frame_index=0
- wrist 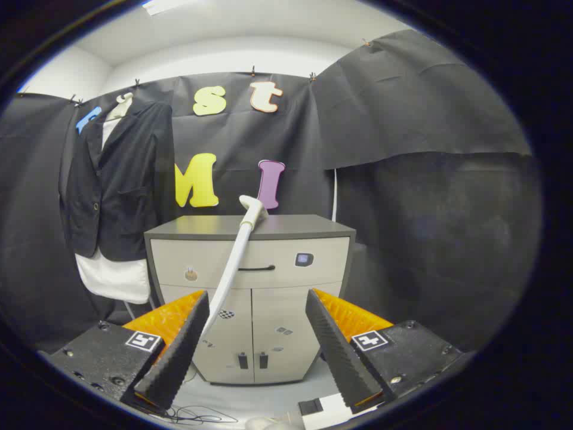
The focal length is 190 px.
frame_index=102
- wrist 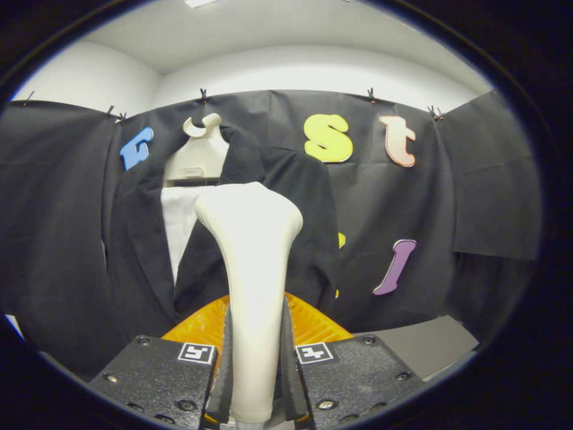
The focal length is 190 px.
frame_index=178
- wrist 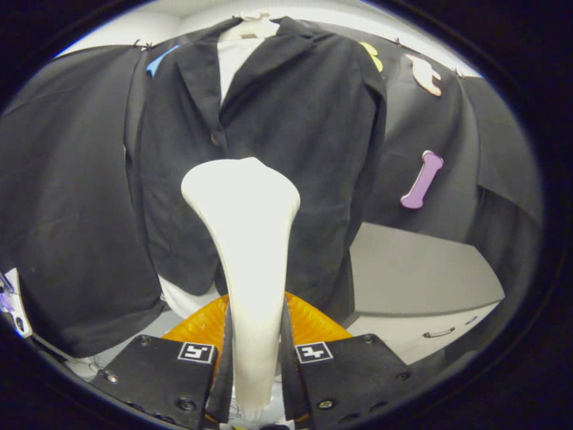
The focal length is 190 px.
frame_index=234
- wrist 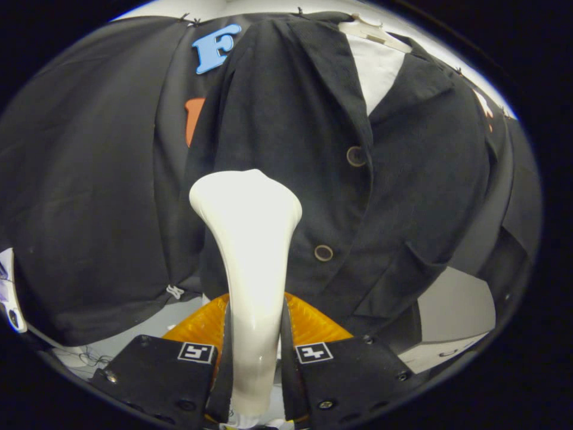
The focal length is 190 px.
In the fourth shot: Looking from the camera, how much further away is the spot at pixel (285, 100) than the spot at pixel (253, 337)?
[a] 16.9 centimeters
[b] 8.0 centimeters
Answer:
b
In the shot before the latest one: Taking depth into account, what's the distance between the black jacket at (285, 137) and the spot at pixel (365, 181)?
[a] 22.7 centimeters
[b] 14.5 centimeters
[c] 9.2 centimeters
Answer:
b
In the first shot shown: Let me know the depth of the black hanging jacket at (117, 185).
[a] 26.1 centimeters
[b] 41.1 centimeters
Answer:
b
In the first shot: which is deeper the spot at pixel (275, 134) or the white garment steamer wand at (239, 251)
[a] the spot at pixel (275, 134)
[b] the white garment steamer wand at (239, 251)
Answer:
a
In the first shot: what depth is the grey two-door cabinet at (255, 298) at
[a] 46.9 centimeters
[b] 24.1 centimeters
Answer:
a
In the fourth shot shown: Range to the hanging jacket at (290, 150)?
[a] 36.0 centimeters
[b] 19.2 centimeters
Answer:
b
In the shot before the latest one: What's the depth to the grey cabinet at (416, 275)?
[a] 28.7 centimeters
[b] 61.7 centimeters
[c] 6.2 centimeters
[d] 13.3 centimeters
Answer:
a
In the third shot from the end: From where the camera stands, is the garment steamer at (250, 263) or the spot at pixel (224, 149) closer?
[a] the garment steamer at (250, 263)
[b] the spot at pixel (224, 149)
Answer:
a
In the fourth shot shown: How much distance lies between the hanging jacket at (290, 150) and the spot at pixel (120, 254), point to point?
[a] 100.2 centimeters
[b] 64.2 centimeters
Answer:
a
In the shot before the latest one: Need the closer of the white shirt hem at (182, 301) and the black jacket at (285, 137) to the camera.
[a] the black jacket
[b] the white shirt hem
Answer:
a
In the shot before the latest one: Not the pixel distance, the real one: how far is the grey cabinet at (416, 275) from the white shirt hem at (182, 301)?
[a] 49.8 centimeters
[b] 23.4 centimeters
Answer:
a
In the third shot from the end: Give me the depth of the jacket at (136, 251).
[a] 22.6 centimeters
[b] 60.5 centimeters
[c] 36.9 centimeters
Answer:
a
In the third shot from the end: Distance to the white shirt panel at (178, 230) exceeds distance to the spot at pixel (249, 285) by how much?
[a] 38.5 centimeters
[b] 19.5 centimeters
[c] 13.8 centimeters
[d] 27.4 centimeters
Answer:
c
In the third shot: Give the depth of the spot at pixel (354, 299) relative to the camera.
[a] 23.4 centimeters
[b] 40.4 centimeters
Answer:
a
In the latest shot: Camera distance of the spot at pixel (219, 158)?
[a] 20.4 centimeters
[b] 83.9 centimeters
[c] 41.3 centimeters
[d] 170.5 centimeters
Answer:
a
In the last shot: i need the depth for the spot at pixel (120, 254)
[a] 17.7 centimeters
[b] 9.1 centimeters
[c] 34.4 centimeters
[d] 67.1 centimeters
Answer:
d
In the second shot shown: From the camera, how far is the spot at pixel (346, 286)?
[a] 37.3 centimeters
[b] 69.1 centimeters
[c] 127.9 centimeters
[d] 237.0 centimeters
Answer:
b
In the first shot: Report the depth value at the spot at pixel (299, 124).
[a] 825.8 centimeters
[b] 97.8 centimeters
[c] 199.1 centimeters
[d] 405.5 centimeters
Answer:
b
